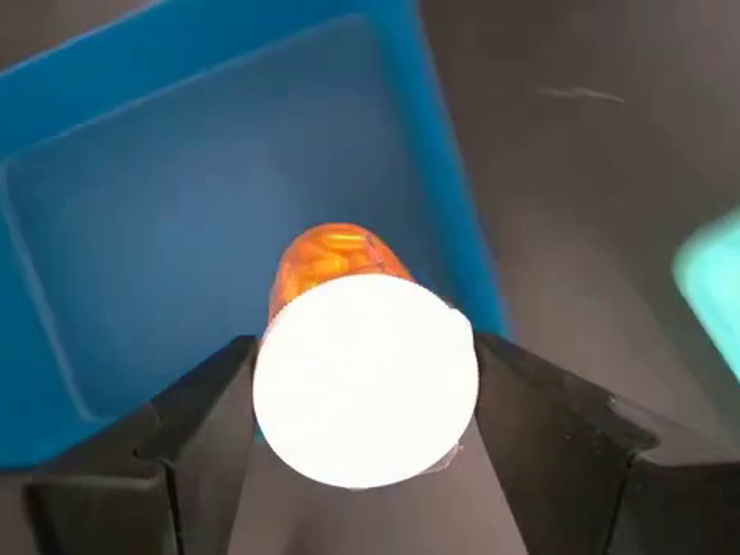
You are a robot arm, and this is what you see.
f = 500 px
Tell me how far into the scene the point at [8, 124] sits, measured from the camera. Tell me briefly. 9.3 in or so.
If you stretched a string from the point at [626, 426] straight to the point at [639, 45], how long would it be? Tell me briefly. Estimated: 9.2 in.
the point at [626, 426] further than 4.9 in from cam no
Has the point at [432, 216] got more than 17 in of space between it and the camera? no
From the camera, how far is the point at [17, 142]? Answer in a sentence. It's 10.0 in away.
Estimate how far from the lens the point at [5, 403] is. Tell me briefly. Around 9.2 in.
How far off is the point at [156, 188] from whoever took this picture? Answer in a sentence. It's 10.5 in away.
Could you estimate how far the point at [639, 45] is from the camera? Tell me briefly. Maybe 9.5 in.
